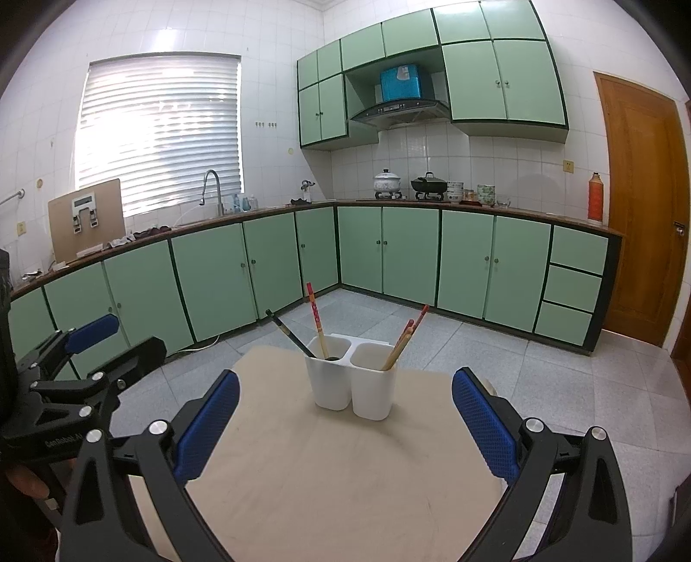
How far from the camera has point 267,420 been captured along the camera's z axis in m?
0.427

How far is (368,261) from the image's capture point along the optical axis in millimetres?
2136

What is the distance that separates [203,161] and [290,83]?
125.4 cm

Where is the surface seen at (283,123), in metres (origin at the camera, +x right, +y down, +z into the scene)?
(-0.597, -1.656, 2.132)

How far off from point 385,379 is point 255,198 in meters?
2.177

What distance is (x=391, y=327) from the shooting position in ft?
5.658

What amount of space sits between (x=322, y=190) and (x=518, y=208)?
1.943 m

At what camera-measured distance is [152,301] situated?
1243 mm

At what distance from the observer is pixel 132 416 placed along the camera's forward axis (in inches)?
36.13

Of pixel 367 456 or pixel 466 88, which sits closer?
pixel 367 456

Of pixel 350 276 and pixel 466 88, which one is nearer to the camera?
pixel 466 88

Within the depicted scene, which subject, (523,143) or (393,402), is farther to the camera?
(523,143)

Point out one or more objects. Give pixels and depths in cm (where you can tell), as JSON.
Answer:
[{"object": "white two-compartment utensil holder", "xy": [352, 385], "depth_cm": 40.9}, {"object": "red-topped chopstick", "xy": [315, 314]}, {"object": "beige table", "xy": [328, 484], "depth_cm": 30.6}]

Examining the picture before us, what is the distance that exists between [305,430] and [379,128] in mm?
2522

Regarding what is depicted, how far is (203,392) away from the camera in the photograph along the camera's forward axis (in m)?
1.163

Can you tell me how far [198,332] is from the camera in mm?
1504

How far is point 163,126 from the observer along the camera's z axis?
1351mm

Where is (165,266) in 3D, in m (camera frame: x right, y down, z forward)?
(-1.037, -0.160, 1.265)
